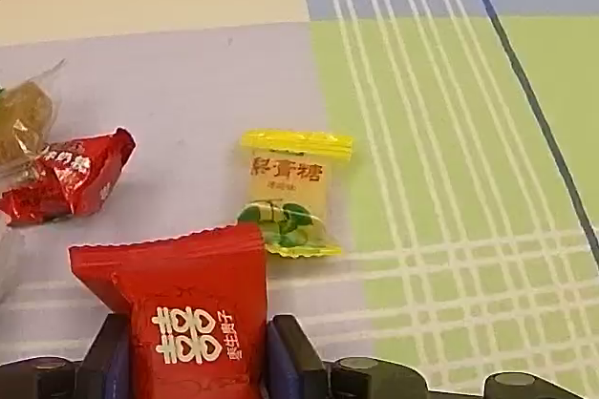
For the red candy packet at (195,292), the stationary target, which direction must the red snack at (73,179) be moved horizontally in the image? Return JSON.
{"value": "right"}
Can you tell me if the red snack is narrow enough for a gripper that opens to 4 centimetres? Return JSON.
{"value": true}
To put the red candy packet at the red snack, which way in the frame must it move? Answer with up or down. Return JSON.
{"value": "up"}
